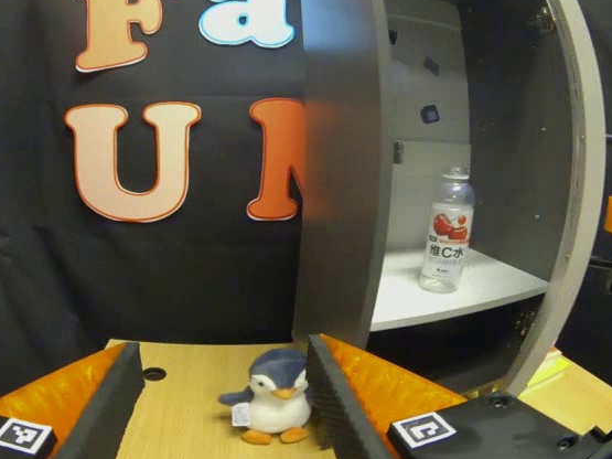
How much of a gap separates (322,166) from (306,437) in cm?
55.3

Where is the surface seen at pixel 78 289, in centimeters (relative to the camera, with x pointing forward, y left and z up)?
(74.4, 55.4, -19.3)

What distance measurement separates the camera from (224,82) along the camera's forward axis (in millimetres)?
707

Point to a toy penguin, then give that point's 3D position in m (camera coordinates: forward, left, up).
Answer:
[277, 409], at (0.524, 0.027, -0.345)

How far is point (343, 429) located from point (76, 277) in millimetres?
852

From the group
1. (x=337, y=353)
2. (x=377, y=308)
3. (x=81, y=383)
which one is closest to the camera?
(x=81, y=383)

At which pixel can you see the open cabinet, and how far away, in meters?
[342, 147], 0.461 meters

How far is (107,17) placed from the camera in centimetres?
59.0

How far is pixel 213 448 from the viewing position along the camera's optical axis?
49.9 cm

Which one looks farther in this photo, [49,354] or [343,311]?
[49,354]

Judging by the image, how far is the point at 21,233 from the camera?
645mm

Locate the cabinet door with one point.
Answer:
(582, 115)

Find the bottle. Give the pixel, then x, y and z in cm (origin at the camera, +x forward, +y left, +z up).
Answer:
[449,230], at (48.5, -21.0, -0.7)

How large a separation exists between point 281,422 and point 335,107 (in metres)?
0.58

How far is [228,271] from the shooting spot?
31.85 inches

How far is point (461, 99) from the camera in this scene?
0.68 meters

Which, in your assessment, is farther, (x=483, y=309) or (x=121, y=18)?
(x=121, y=18)

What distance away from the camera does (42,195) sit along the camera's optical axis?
2.177ft

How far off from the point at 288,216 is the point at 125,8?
698mm

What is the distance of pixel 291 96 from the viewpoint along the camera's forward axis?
0.75 meters

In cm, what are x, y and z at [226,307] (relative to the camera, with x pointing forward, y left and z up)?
(83.5, 18.6, -22.1)
